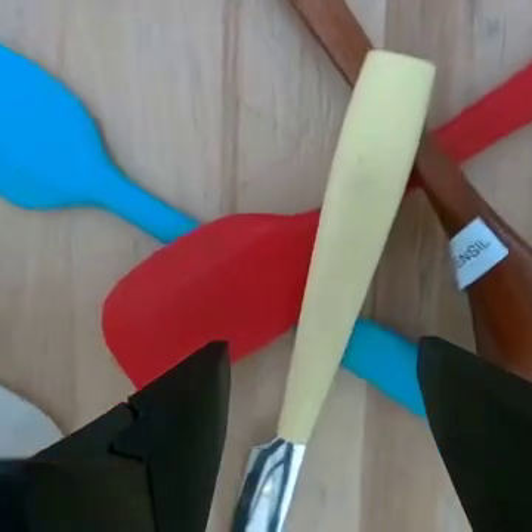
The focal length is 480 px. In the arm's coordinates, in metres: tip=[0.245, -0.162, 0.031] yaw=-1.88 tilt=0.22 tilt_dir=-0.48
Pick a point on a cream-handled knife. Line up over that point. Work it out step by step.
Cream-handled knife: pixel (349, 243)
Where the gripper would land: (317, 348)
Offset right in the image ≈ 0.007 m
Offset up in the image ≈ 0.025 m
Image right, in the arm's axes = (cos(yaw), sin(yaw)) = (cos(-1.88), sin(-1.88)) = (-0.304, -0.953)
Image up, in the arm's axes = (-sin(yaw), cos(yaw)) = (0.953, -0.304)
Move = offset right × image right + offset up × image up = 0.007 × (-0.304, -0.953) + 0.025 × (0.953, -0.304) = (0.022, -0.014) m
Target = tip + move = (0.245, -0.162) + (0.022, -0.014) = (0.267, -0.176) m
Distance to move = √(0.022² + (-0.014)²) = 0.026 m
Lined up to begin with (within 0.02 m)? 0.026 ≥ 0.02, so no
